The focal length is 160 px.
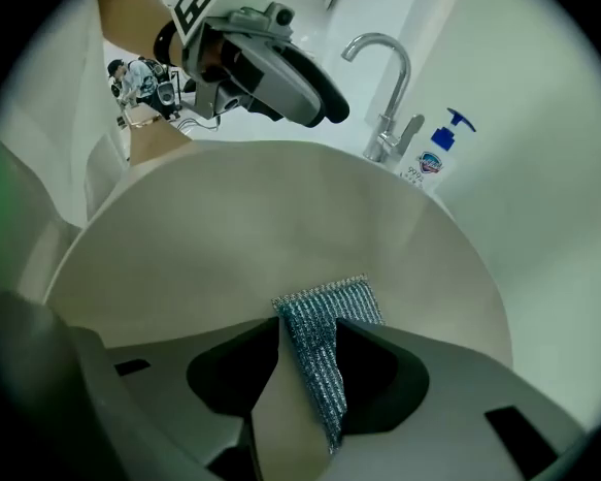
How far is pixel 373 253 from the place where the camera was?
5.92 inches

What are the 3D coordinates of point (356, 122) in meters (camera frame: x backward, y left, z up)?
(-0.483, -0.202, 0.444)

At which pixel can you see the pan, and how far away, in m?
(258, 221), 0.139 m

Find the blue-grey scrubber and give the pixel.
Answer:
(319, 323)

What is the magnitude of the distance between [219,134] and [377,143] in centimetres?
40.6

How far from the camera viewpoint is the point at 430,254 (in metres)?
0.13

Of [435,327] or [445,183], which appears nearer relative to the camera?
[435,327]

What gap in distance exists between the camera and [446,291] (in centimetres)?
11.6

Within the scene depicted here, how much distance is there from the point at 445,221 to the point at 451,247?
1.05 inches

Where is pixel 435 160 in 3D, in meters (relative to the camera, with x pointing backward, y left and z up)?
(-0.156, -0.182, 0.111)

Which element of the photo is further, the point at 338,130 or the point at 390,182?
the point at 338,130

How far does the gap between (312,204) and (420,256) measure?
123mm

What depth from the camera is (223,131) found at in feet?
1.21

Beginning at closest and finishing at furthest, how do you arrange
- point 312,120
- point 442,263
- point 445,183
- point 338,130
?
point 312,120, point 442,263, point 445,183, point 338,130

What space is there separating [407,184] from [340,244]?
0.302 feet

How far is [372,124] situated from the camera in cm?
45.8

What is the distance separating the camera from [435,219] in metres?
0.13

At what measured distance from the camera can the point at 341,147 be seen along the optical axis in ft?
1.28

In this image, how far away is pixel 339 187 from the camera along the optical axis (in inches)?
5.62
